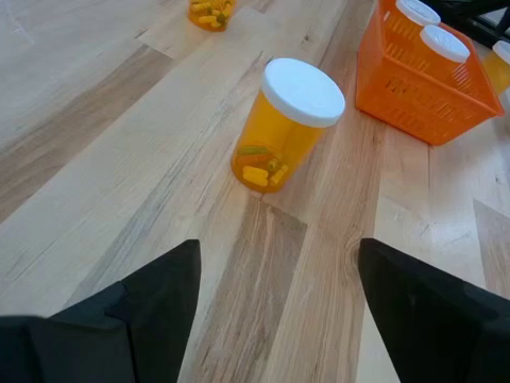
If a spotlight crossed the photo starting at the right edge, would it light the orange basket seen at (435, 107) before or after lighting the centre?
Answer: Before.
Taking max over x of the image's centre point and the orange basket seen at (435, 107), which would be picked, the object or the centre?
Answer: The object.
